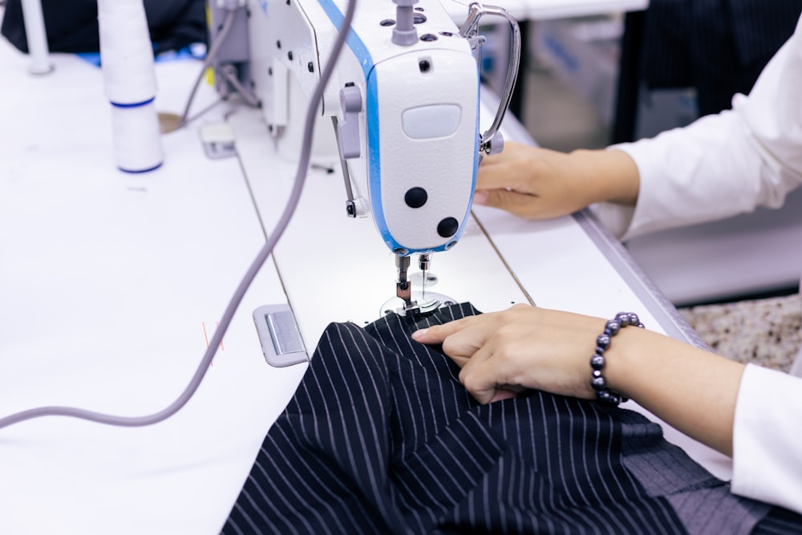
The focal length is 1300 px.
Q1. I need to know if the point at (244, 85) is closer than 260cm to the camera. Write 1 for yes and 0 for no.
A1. 1

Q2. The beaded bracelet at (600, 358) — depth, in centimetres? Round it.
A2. 100cm

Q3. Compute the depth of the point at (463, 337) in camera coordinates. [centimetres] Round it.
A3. 106cm

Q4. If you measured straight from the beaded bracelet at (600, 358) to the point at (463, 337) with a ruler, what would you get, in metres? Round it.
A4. 0.12m

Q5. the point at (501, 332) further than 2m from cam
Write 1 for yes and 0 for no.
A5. 0

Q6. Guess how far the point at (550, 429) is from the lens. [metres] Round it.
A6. 0.98m

